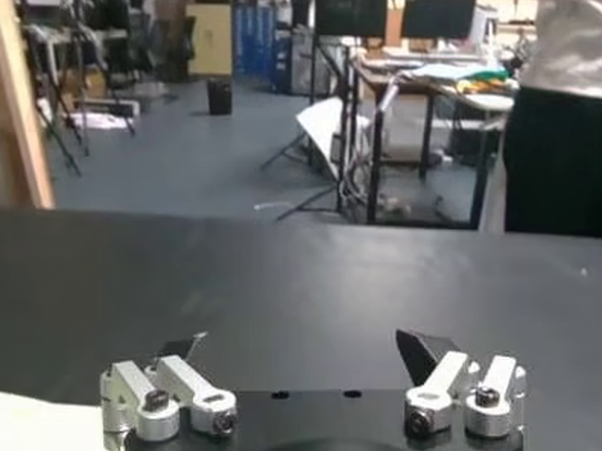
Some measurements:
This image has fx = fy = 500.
In camera coordinates, the spot at (353, 304) has a depth of 17.3 inches.
Looking through the camera, the spot at (537, 205) is about 33.6 inches away.
The z-distance from the camera to the spot at (256, 315) is 16.6 inches.
From the lens, the spot at (53, 214) is about 23.4 inches away.
Measured in 3D, the distance from the spot at (353, 304) to the spot at (537, 205) is 21.7 inches.
